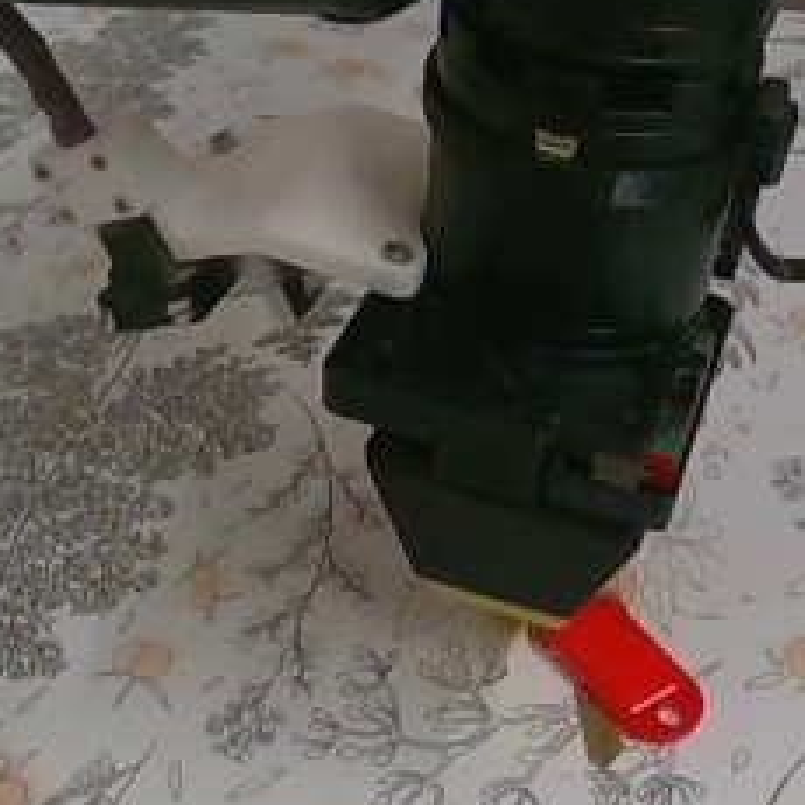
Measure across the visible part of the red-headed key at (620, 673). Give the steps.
Real size ~ 2.2 cm
Endpoints: (591, 702), (657, 639)
Size in pixels = sqrt((657 - 591)**2 + (702 - 639)**2) = 91 px
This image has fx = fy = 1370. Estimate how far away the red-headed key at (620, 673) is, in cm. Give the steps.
Depth = focal length * real size / size in pixels = 1370 * 2.2 / 91 = 33.1 cm
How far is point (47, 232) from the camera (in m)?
0.472
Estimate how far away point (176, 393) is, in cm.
41.0
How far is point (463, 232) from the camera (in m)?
0.244
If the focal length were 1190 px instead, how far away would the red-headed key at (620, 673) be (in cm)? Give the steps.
Depth = focal length * real size / size in pixels = 1190 * 2.2 / 91 = 28.8 cm
